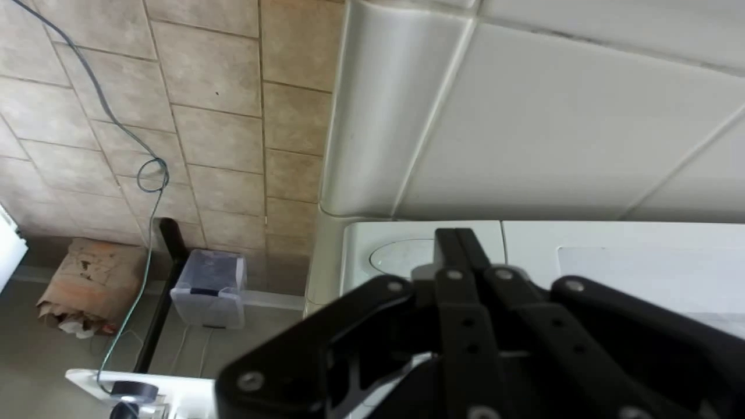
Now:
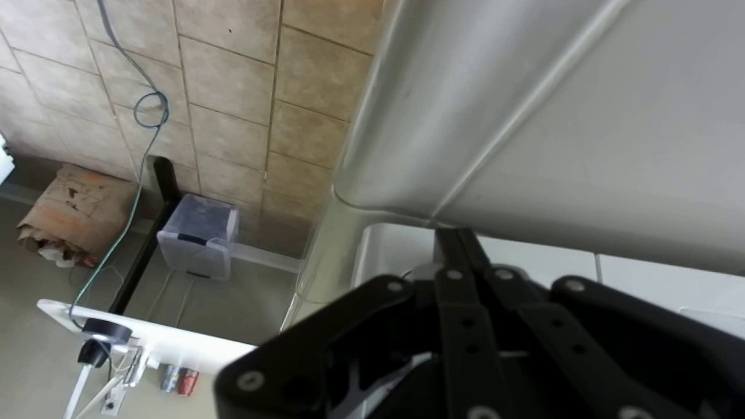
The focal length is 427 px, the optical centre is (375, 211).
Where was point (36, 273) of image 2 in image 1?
[58, 348]
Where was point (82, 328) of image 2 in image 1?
[110, 393]
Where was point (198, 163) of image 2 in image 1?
[201, 219]
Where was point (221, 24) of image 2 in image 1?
[208, 88]
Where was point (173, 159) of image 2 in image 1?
[177, 218]
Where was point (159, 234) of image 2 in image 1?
[172, 291]
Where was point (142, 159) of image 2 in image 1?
[149, 223]
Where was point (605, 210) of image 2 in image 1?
[504, 191]
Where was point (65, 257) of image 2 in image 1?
[85, 328]
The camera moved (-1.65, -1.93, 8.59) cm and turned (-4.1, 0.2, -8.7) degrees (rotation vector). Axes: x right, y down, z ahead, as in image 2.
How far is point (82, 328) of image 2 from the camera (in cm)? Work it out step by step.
Match in image 1: (110, 393)
Lens distortion: small
Corrected for the turn = (110, 393) rotated by (4.1, -0.2, 8.7) degrees = (93, 318)
Shift in x = 93 - 82 = 11 px
Pixels from centre = 93 - 375 = -282 px
Depth = (focal length * move right - pixels from centre * move ahead) / shift = (427 * (-1.65) - (-282) * 8.59) / 11 = (-704.55 - (-2422.38)) / 11 = 1717.83 / 11 = 156.2 cm
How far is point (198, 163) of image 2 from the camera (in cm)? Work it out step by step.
Match in image 1: (201, 219)
Lens distortion: small
Corrected for the turn = (201, 219) rotated by (4.1, -0.2, 8.7) degrees = (202, 162)
Shift in x = 202 - 198 = 4 px, too small to triangulate
Estimated depth ~ 192.1 cm
